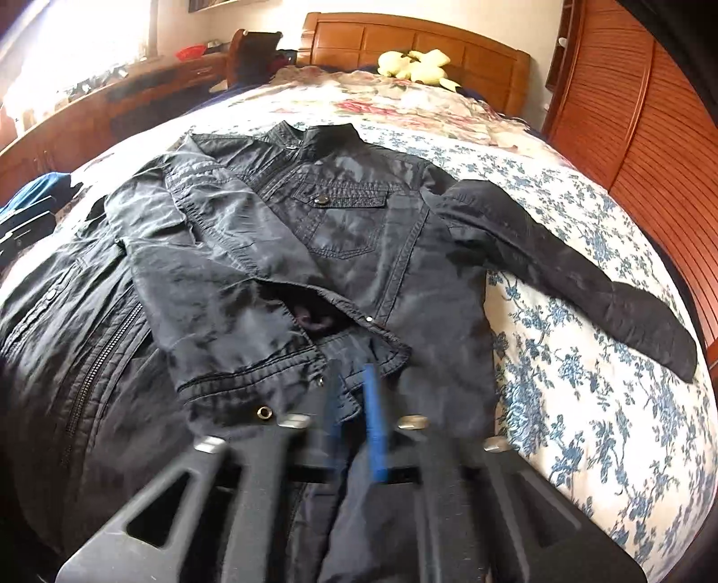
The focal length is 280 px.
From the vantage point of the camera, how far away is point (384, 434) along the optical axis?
7.2 cm

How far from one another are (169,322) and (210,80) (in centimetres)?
187.5

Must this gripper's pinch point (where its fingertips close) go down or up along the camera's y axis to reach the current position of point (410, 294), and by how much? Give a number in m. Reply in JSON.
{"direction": "up", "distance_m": 0.039}

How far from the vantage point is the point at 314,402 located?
0.090m

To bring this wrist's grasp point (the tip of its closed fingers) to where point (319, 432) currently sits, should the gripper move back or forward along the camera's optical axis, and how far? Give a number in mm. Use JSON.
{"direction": "back", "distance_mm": 54}

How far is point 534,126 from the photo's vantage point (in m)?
1.293

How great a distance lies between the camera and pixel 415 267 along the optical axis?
234mm

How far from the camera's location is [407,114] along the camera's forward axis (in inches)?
31.14

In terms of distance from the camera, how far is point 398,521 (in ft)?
0.331

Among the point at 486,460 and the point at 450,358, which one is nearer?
the point at 486,460

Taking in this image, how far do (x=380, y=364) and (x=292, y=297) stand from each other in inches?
2.98

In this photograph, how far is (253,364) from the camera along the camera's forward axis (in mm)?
145

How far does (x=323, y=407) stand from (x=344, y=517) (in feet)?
0.230

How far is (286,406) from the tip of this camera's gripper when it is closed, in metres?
0.044

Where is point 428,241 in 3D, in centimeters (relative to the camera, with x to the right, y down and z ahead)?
(7.3, -5.4, 25.4)

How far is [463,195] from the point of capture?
29.4cm

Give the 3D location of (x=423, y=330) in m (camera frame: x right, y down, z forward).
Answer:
(0.051, 0.024, 0.190)

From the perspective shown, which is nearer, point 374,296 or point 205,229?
point 374,296

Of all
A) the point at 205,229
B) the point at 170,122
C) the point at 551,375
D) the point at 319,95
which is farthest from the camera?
the point at 319,95

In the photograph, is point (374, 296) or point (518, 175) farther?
point (518, 175)

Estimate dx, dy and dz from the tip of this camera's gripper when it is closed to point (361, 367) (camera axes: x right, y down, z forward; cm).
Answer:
(0.4, 0.7, 3.8)

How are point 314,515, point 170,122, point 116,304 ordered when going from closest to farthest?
1. point 314,515
2. point 116,304
3. point 170,122

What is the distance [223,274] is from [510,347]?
0.238 meters

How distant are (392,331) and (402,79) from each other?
60.93 inches

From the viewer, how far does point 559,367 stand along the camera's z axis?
0.198 meters

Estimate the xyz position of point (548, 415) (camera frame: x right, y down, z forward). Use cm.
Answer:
(15.4, 9.3, 16.2)
